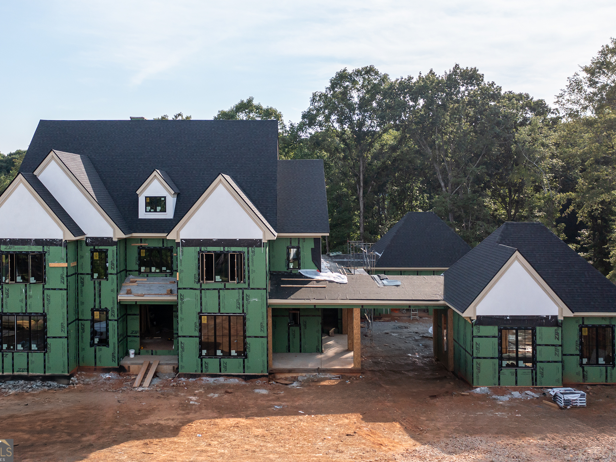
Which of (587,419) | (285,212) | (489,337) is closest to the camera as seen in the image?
(587,419)

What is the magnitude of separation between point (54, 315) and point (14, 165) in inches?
2367

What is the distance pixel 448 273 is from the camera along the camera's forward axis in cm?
2283

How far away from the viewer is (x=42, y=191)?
19761 mm

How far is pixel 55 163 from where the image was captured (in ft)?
67.4

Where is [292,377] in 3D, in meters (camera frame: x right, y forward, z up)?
(-0.69, 19.94, -6.36)

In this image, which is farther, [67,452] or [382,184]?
[382,184]

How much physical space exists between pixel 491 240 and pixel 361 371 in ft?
28.1

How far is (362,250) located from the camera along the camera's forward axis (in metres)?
32.0

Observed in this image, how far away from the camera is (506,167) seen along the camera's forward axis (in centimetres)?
4671

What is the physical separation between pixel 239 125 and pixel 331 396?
50.5ft

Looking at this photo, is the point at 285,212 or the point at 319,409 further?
the point at 285,212

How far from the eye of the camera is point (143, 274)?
22.1 metres

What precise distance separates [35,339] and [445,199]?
35.2 metres

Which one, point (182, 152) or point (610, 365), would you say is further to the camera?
point (182, 152)

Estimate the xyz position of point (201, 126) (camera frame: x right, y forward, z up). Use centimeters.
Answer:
(-602, 2564, 588)

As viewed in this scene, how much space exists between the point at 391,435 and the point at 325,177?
3594 cm

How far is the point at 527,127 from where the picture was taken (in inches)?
1702

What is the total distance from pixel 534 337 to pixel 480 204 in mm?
27401

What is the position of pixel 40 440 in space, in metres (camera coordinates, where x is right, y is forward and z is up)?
(-8.22, 13.91, -6.42)

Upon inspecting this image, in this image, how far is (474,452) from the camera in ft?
42.4

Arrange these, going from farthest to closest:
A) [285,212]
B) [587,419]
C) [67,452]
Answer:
[285,212] > [587,419] > [67,452]

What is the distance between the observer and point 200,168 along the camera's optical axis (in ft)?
78.6
